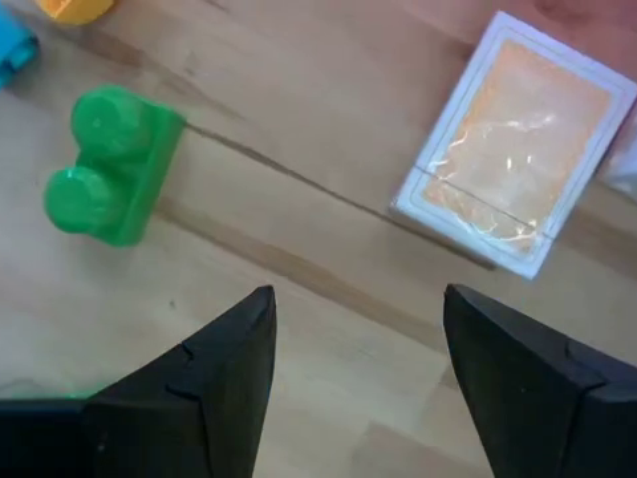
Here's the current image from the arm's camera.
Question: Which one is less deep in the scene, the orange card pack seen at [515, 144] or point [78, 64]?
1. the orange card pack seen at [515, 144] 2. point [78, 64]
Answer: 1. the orange card pack seen at [515, 144]

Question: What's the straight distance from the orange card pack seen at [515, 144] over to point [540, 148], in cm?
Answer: 1.0cm.

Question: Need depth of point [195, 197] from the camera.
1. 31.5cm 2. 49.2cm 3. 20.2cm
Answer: 3. 20.2cm

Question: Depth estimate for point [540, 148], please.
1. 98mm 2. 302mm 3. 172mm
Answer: 3. 172mm

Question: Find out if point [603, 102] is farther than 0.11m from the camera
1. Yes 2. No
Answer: 1. Yes

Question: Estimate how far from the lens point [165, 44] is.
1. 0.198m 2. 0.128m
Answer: 1. 0.198m

